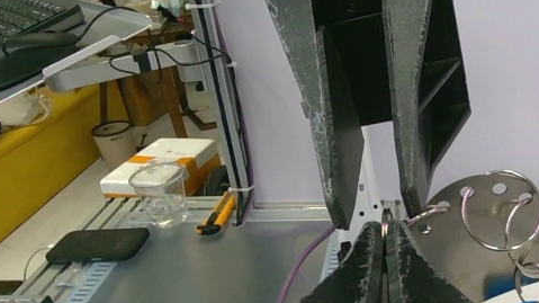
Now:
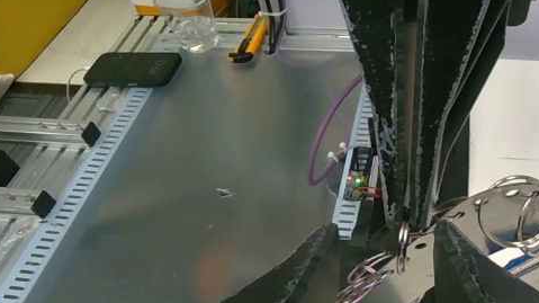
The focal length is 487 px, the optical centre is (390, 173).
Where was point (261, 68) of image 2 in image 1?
[228, 238]
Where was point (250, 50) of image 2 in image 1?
[218, 222]
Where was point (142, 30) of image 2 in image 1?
[112, 210]
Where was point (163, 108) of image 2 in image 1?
[125, 281]
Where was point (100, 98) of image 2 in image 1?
[60, 274]
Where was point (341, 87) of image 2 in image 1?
[302, 249]
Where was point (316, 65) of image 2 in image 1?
[281, 234]
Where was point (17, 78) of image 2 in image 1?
out of view
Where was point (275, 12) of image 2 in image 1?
[243, 188]
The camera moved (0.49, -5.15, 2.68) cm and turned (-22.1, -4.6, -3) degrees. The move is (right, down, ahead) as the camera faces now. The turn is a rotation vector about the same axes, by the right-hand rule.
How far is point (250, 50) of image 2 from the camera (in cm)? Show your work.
In image 1: (218, 222)
Lens distortion: small
Without the rotation = (218, 222) rotated by (22.1, 4.6, 3) degrees = (258, 23)
Parallax in y = 23 - 50 = -27 px
Pixels from centre = 23 - 173 = -150 px
Depth = (focal length · move down - pixels from centre · move ahead) / parallax = (487 · (-5.15) - (-150) · 2.68) / (-27) = (-2508.05 - (-402)) / (-27) = -2106.05 / (-27) = 78.0 cm
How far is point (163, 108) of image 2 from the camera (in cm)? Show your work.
In image 1: (125, 281)
Lens distortion: small
Without the rotation = (125, 281) rotated by (22.1, 4.6, 3) degrees = (175, 78)
Parallax in y = 78 - 108 = -30 px
Pixels from centre = 78 - 173 = -95 px
Depth = (focal length · move down - pixels from centre · move ahead) / parallax = (487 · (-5.15) - (-95) · 2.68) / (-30) = (-2508.05 - (-254.6)) / (-30) = -2253.45 / (-30) = 75.1 cm
